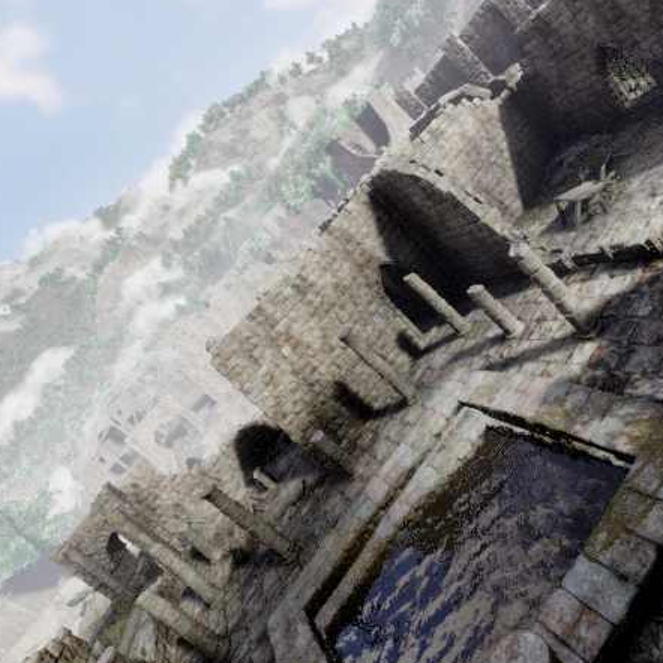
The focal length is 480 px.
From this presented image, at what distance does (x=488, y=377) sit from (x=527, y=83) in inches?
640

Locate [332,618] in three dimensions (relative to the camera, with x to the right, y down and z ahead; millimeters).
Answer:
(134, 7829, 14446)

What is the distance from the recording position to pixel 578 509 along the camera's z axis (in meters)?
9.98

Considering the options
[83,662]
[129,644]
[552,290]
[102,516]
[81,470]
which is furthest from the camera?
[81,470]

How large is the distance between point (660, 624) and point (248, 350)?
51.4 feet

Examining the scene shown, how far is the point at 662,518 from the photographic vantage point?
7787 mm

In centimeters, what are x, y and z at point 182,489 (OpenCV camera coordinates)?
(-813, 858, 2902)

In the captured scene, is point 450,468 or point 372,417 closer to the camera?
point 450,468

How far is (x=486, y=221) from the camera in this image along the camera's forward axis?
16779mm

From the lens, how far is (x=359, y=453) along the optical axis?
19.7 m

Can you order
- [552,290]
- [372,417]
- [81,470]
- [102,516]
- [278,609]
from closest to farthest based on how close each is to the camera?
[552,290] → [278,609] → [372,417] → [102,516] → [81,470]

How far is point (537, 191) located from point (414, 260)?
797cm

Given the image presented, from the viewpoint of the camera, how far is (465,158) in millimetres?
22443

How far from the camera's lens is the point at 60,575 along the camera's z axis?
74.0 metres

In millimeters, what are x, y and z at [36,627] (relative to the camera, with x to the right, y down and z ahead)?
(-33705, 33704, 63912)

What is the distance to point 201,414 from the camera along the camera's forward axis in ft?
226

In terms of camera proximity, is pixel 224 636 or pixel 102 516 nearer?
pixel 224 636

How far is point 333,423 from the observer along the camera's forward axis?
833 inches

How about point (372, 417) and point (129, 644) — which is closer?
point (372, 417)

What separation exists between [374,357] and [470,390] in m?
4.16

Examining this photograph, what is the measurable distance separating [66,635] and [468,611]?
13.2 meters

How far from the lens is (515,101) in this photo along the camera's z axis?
23042 millimetres

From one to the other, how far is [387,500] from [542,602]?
6.44 m
